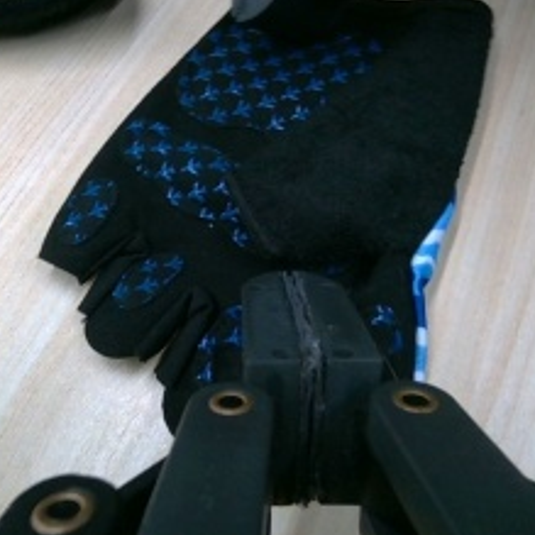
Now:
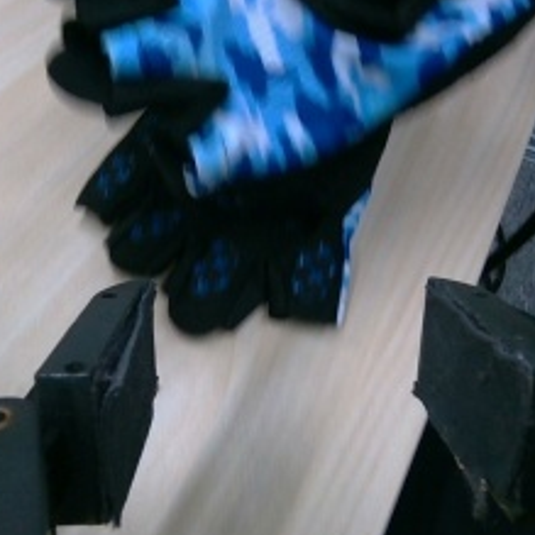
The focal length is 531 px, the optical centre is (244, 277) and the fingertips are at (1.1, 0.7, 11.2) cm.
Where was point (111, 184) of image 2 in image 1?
[84, 222]
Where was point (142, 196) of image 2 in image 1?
[125, 238]
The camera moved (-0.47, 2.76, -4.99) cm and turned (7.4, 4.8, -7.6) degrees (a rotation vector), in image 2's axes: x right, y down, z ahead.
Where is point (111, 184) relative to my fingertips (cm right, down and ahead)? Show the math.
Same point in image 1: (84, 222)
Lens distortion: small
Without the rotation = (84, 222) rotated by (-7.4, -4.8, 7.6) degrees = (40, 266)
Shift in y = 266 - 184 = 82 px
Pixels from centre = 266 - 277 = -11 px
Depth = (focal length × move down - pixels from centre × move ahead) / shift = (531 × 2.76 - (-11) × (-4.99)) / 82 = (1465.56 - 54.89) / 82 = 1410.67 / 82 = 17.2 cm
Right of the camera = (x - centre x) × depth / focal length = (111 - 244) × 17.2 / 531 = -4.3 cm
Down from the camera = (y - centre y) × depth / focal length = (184 - 277) × 17.2 / 531 = -3.0 cm
From the fingertips = (right, down, depth) - fingertips = (-4.3, -3.0, 17.2) - (1.1, 0.7, 11.2) = (-5.4, -3.7, 6.0) cm
If I closed now, would that point be between the fingertips? no
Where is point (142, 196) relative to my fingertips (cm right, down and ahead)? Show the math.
Same point in image 1: (125, 238)
Lens distortion: small
Without the rotation = (125, 238) rotated by (-7.4, -4.8, 7.6) degrees = (80, 288)
Shift in y = 288 - 196 = 92 px
Pixels from centre = 288 - 277 = 11 px
Depth = (focal length × move down - pixels from centre × move ahead) / shift = (531 × 2.76 - 11 × (-4.99)) / 92 = (1465.56 - (-54.89)) / 92 = 1520.45 / 92 = 16.5 cm
Right of the camera = (x - centre x) × depth / focal length = (142 - 244) × 16.5 / 531 = -3.2 cm
Down from the camera = (y - centre y) × depth / focal length = (196 - 277) × 16.5 / 531 = -2.5 cm
From the fingertips = (right, down, depth) - fingertips = (-3.2, -2.5, 16.5) - (1.1, 0.7, 11.2) = (-4.3, -3.2, 5.3) cm
If I closed now, would that point be between the fingertips? no
